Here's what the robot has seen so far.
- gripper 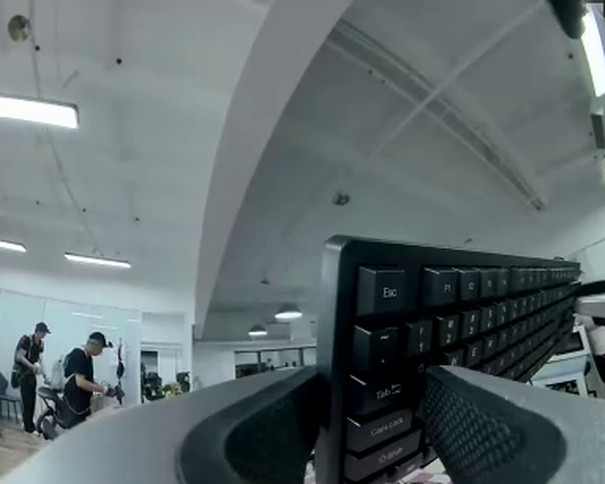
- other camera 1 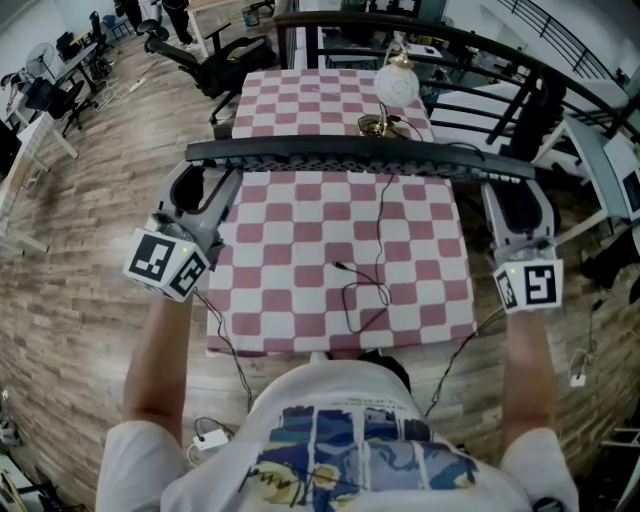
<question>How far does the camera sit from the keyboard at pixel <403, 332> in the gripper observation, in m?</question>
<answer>0.10 metres</answer>
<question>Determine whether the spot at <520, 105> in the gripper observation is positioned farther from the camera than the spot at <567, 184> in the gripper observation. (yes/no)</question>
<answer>No</answer>
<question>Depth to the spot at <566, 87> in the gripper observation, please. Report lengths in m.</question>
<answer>1.43 metres</answer>
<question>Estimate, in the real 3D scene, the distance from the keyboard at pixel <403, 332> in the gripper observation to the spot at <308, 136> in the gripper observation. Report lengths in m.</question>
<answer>2.94 metres</answer>
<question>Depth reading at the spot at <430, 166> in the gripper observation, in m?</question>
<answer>3.02 metres</answer>
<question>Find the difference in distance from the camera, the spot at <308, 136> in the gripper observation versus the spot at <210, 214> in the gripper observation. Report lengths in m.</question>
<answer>1.08 metres</answer>
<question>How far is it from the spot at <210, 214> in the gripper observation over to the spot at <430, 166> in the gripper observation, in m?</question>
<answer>2.92 metres</answer>
